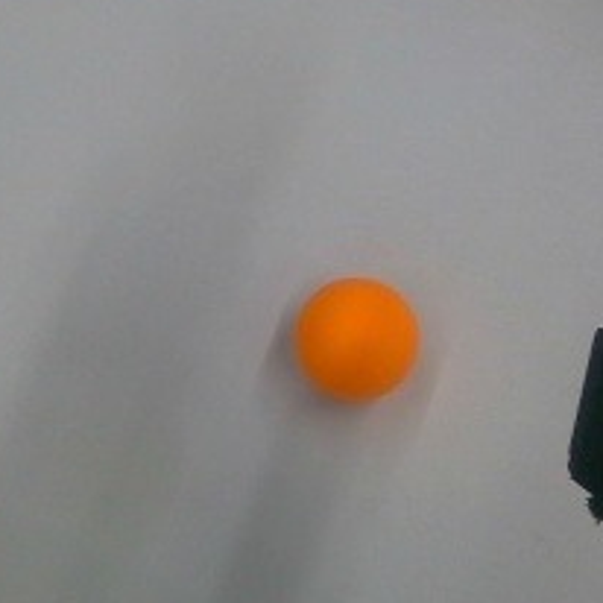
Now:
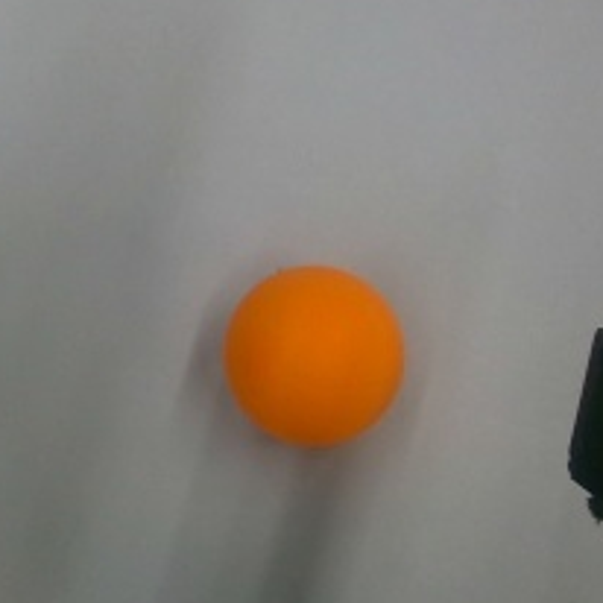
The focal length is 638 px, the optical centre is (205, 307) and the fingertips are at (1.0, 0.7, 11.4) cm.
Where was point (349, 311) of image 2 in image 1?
[381, 310]
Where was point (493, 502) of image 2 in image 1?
[501, 483]
